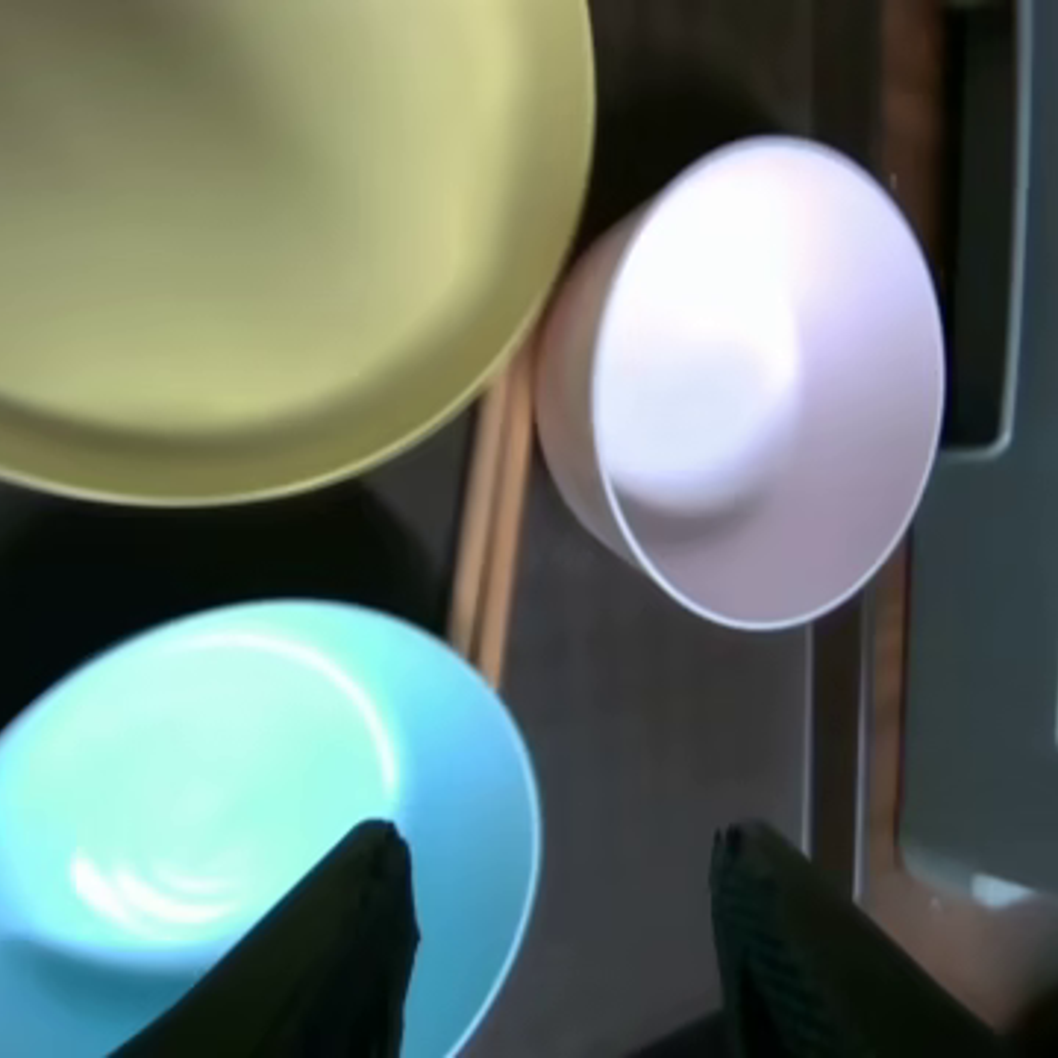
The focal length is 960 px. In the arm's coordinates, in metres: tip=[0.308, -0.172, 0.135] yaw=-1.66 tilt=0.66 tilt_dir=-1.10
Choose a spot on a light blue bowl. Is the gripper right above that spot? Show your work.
Light blue bowl: at (274, 721)
Going straight down, the gripper lands at: (200, 610)
Error right in the picture ~ 0.014 m
Error up in the picture ~ -0.027 m
Picture right, in the arm's axes = (cos(yaw), sin(yaw)) = (cos(-1.66), sin(-1.66)) = (-0.089, -0.996)
Picture up, in the arm's axes = (-sin(yaw), cos(yaw)) = (0.996, -0.089)
Move = error right * picture right + error up * picture up = 0.014 * (-0.089, -0.996) + (-0.027) * (0.996, -0.089) = (-0.028, -0.012) m
Goal = tip + move = (0.308, -0.172) + (-0.028, -0.012) = (0.280, -0.184) m
Distance to move = sqrt((-0.028)**2 + (-0.012)**2) = 0.030 m
Lined up (within 0.02 m)? 0.030 >= 0.02, so no
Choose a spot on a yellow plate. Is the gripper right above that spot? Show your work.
Yellow plate: at (139, 239)
Going straight down, the gripper lands at: (200, 610)
Error right in the picture ~ -0.011 m
Error up in the picture ~ 0.079 m
Picture right, in the arm's axes = (cos(yaw), sin(yaw)) = (cos(-1.66), sin(-1.66)) = (-0.089, -0.996)
Picture up, in the arm's axes = (-sin(yaw), cos(yaw)) = (0.996, -0.089)
Move = error right * picture right + error up * picture up = -0.011 * (-0.089, -0.996) + 0.079 * (0.996, -0.089) = (0.080, 0.004) m
Goal = tip + move = (0.308, -0.172) + (0.080, 0.004) = (0.388, -0.168) m
Distance to move = sqrt(0.080**2 + 0.004**2) = 0.080 m
Lined up (within 0.02 m)? 0.080 >= 0.02, so no
